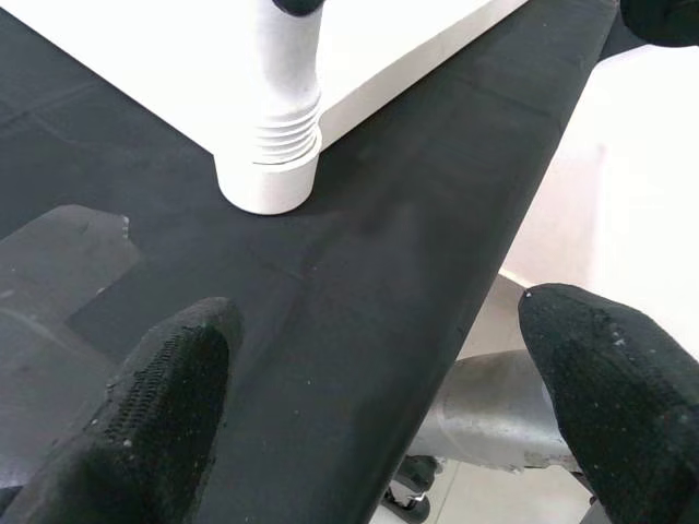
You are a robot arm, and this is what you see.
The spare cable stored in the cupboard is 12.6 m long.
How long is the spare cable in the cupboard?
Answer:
12.6 m
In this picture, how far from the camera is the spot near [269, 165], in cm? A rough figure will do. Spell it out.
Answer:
twenty-two centimetres
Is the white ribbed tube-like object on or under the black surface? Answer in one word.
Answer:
On
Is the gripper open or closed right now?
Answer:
Open
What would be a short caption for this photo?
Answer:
Gripper above a black work surface
